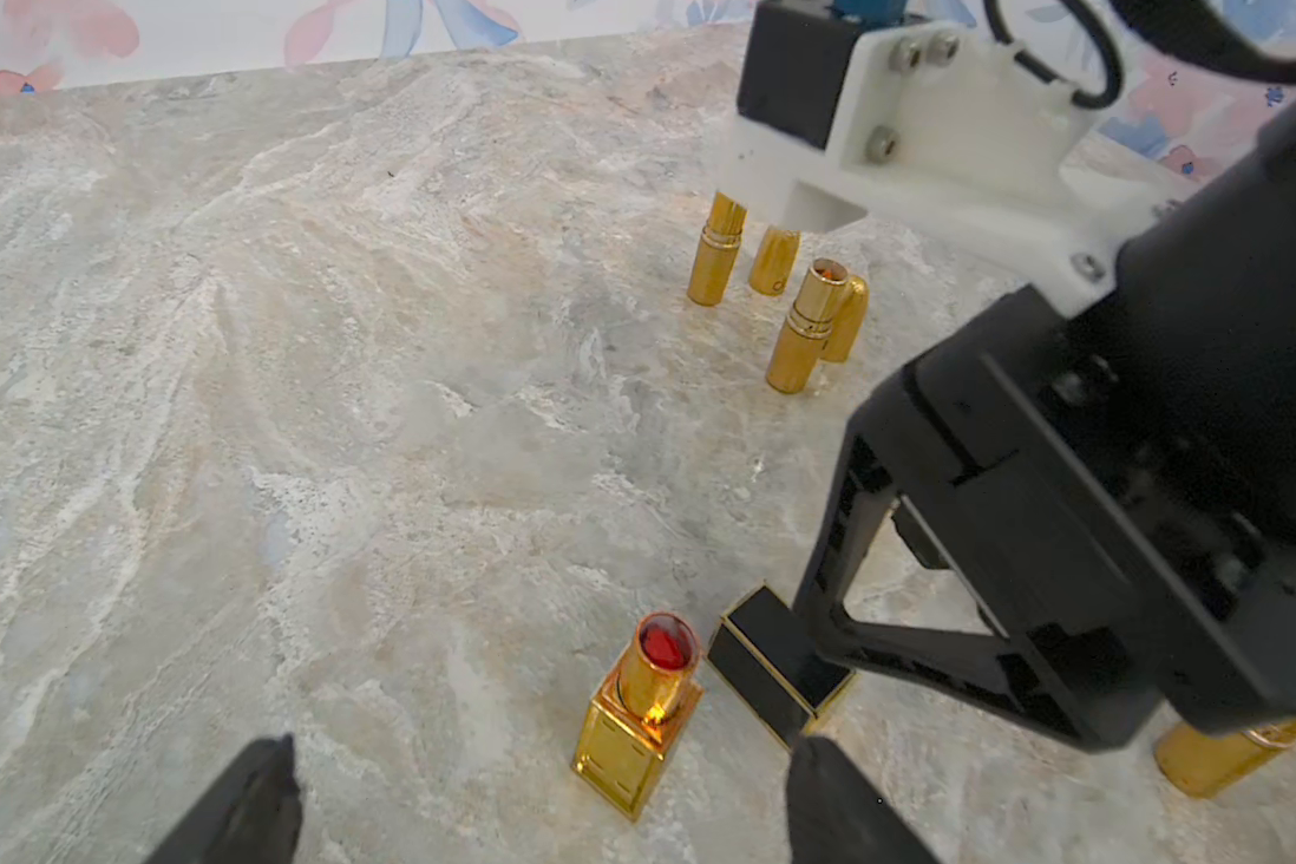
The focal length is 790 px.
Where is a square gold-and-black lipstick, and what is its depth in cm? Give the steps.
Pixel: (636, 713)
Endpoints: (599, 690), (681, 731)
Apparent size = √((681 - 599)² + (731 - 690)²) = 92 px
True size ≈ 2.3 cm
Depth = focal length · true size / apparent size = 790 · 2.3 / 92 = 19.7 cm
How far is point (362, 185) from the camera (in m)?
0.451
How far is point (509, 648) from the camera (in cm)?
25.6
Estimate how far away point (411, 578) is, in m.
0.271
